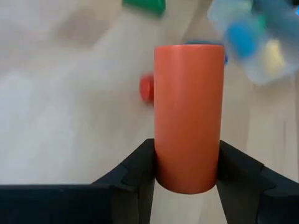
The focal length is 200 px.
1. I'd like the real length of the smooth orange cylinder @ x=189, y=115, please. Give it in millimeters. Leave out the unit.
58
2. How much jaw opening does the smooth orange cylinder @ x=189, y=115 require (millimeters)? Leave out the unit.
27
